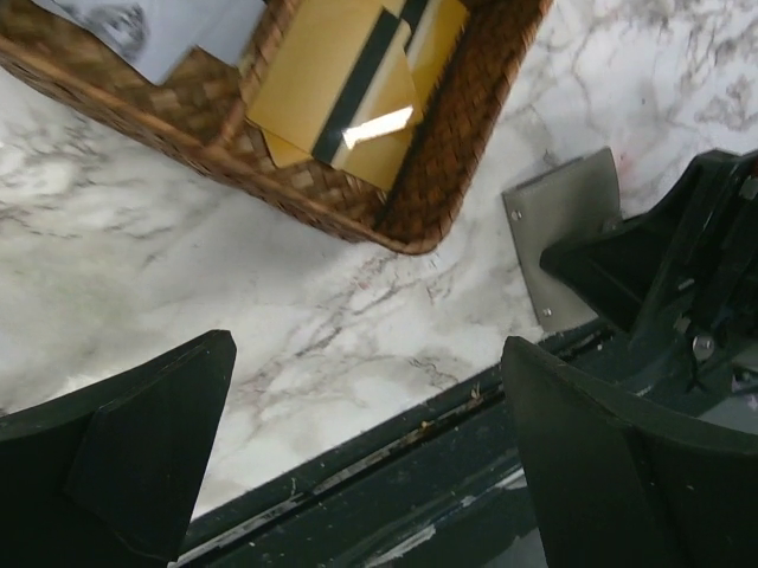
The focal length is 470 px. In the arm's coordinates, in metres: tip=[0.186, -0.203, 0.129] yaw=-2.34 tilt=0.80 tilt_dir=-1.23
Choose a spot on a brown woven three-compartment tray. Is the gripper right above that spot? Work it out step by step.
Brown woven three-compartment tray: pixel (191, 117)
Going straight down, the gripper lands at: (281, 290)
Offset right in the picture ≈ -0.040 m
Offset up in the picture ≈ 0.088 m
Picture right, in the arm's axes = (cos(yaw), sin(yaw)) = (cos(-2.34), sin(-2.34)) = (-0.696, -0.718)
Picture up, in the arm's axes = (-sin(yaw), cos(yaw)) = (0.718, -0.696)
Move = offset right × picture right + offset up × picture up = -0.040 × (-0.696, -0.718) + 0.088 × (0.718, -0.696) = (0.091, -0.033) m
Target = tip + move = (0.186, -0.203) + (0.091, -0.033) = (0.277, -0.236) m
Distance to move = √(0.091² + (-0.033)²) = 0.097 m
Lined up (within 0.02 m)? 0.097 ≥ 0.02, so no
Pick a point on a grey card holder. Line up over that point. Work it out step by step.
Grey card holder: pixel (570, 201)
Going straight down, the gripper lands at: (281, 290)
Offset right in the picture ≈ 0.189 m
Offset up in the picture ≈ 0.049 m
Picture right, in the arm's axes = (cos(yaw), sin(yaw)) = (cos(-2.34), sin(-2.34)) = (-0.696, -0.718)
Picture up, in the arm's axes = (-sin(yaw), cos(yaw)) = (0.718, -0.696)
Move = offset right × picture right + offset up × picture up = 0.189 × (-0.696, -0.718) + 0.049 × (0.718, -0.696) = (-0.096, -0.170) m
Target = tip + move = (0.186, -0.203) + (-0.096, -0.170) = (0.090, -0.373) m
Distance to move = √((-0.096)² + (-0.170)²) = 0.195 m
Already lined up (within 0.02 m)? 0.195 ≥ 0.02, so no
